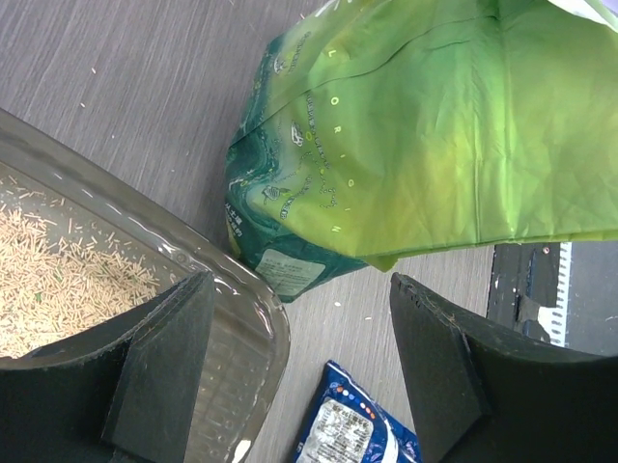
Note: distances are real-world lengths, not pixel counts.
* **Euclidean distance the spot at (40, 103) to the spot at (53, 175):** 127 millimetres
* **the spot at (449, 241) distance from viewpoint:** 138 millimetres
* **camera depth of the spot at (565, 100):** 130 millimetres
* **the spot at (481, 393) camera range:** 73 millimetres
